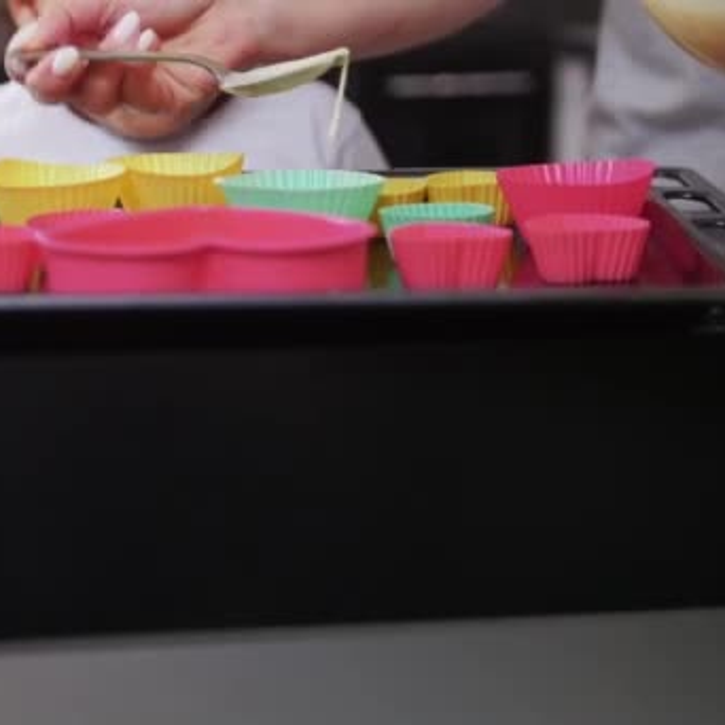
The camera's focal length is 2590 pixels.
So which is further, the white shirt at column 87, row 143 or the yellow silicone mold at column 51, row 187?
The white shirt

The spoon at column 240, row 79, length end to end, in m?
Around 0.17 metres

